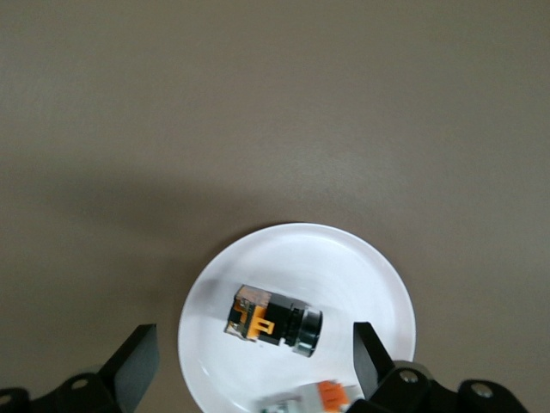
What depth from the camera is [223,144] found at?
26.1 cm

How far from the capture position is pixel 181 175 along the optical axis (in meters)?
0.260

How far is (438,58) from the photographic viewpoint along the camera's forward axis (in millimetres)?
266

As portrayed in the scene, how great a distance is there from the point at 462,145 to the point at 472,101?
36 millimetres

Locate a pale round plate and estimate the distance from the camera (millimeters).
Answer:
(344, 268), 267 millimeters

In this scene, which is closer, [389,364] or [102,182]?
[389,364]

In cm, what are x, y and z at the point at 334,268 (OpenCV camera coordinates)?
(4.6, 4.9, 26.7)

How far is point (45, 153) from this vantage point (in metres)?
0.253

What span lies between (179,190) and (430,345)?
0.247 metres

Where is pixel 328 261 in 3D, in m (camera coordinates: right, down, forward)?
(0.041, 0.043, 0.266)

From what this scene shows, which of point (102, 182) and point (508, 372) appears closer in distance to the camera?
point (102, 182)

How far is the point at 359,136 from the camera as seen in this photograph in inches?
10.50

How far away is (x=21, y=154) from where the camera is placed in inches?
9.90

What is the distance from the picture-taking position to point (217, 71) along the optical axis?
0.257 meters

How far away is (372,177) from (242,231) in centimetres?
11.4

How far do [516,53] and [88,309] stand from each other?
40.3cm

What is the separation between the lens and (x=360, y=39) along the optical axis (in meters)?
0.262

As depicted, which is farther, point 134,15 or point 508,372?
point 508,372

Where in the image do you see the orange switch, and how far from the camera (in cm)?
(272,321), 23.5 cm
